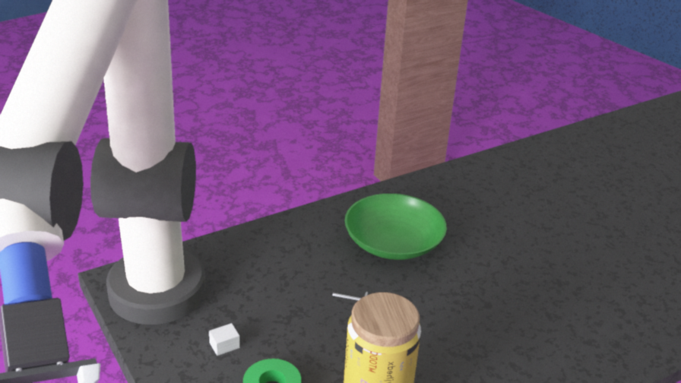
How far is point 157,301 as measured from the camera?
3.458ft

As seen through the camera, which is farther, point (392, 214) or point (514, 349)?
point (392, 214)

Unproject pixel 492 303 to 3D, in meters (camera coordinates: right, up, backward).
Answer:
(0.212, -0.157, -1.133)

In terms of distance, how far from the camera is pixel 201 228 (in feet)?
8.610

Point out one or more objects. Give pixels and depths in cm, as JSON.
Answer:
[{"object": "bowl", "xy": [395, 226], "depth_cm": 126.6}, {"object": "block", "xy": [224, 339], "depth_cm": 102.2}, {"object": "jar", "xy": [382, 340], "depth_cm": 86.5}]

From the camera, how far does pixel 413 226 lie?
1263mm

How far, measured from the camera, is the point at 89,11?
808 mm

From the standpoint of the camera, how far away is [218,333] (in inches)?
40.56

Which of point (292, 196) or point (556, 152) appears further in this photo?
point (292, 196)

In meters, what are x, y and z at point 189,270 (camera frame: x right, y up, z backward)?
(-0.207, -0.108, -1.108)

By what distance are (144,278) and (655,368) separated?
2.202ft

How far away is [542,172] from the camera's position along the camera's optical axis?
1424 mm

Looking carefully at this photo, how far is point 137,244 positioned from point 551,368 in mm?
551

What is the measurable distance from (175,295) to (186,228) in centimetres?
158.1

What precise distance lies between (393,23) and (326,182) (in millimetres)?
628

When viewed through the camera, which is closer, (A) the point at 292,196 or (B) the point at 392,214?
(B) the point at 392,214

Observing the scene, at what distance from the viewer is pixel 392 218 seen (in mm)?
1276

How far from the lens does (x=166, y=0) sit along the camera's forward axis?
903mm
